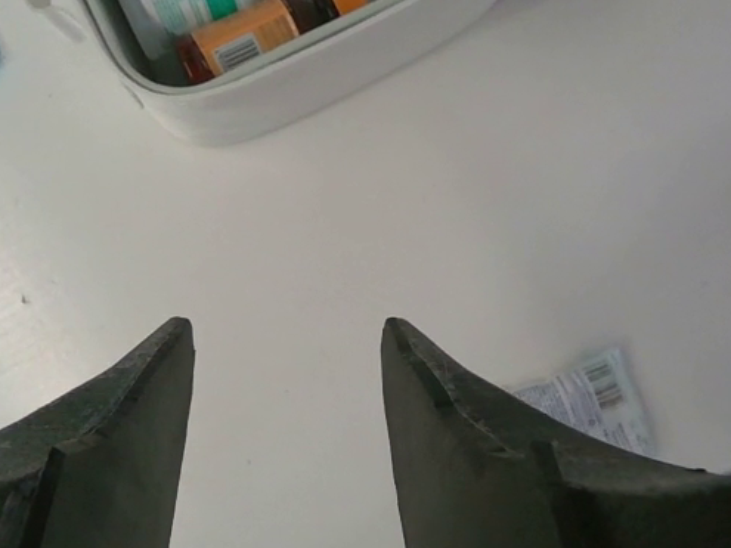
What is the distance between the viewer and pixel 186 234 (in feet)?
1.14

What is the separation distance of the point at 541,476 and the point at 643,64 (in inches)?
14.57

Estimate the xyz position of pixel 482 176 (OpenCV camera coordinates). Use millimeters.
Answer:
(64, -55, 364)

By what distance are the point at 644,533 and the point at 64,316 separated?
0.34 metres

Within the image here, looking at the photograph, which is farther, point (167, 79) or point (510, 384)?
point (510, 384)

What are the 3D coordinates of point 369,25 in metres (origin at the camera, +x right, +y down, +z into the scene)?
(0.001, -0.111, 0.283)

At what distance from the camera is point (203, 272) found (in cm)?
34.7

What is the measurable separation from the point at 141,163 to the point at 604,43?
27.4 centimetres

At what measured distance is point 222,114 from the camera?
11.81 inches

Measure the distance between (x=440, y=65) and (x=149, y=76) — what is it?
16.3cm

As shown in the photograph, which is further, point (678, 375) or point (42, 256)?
point (678, 375)

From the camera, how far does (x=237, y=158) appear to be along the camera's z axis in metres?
0.35

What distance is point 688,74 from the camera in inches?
14.93

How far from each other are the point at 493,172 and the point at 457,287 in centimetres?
6.8

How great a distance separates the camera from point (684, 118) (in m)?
0.38

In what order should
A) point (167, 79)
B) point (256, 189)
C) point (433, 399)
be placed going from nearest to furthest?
point (433, 399)
point (167, 79)
point (256, 189)

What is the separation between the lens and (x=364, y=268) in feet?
1.16

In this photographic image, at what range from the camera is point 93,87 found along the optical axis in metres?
0.35

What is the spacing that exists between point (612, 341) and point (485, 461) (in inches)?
12.30

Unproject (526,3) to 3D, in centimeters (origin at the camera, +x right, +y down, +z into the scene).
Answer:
(9.2, -15.7, 37.4)

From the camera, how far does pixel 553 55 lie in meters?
0.37

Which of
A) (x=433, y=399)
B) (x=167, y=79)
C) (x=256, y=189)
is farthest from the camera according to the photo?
(x=256, y=189)

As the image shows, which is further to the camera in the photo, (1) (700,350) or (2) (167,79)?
(1) (700,350)
